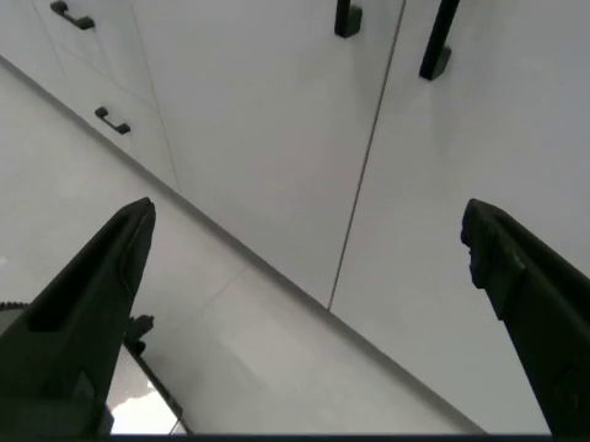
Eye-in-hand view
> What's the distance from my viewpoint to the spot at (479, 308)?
42.4cm.
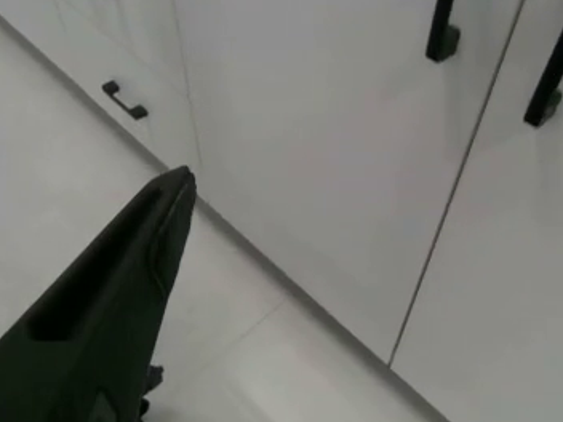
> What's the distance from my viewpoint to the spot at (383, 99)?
42.2cm.
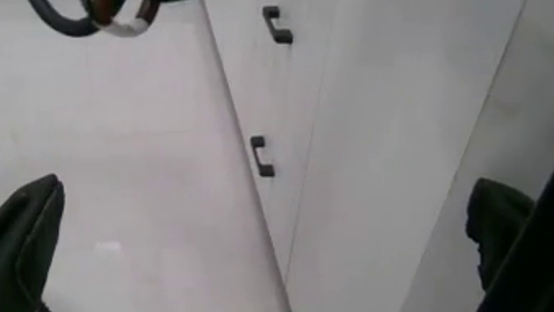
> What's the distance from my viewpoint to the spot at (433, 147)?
36.7cm.
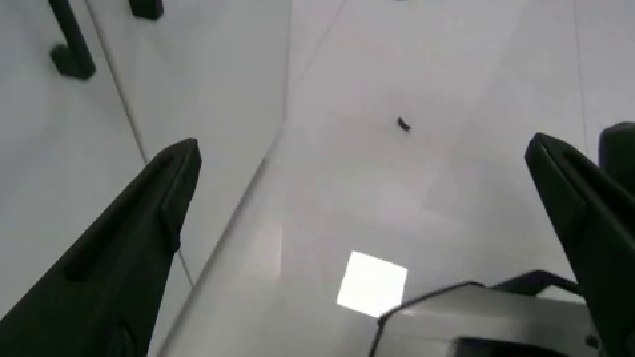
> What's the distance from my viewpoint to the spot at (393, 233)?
90.9cm.
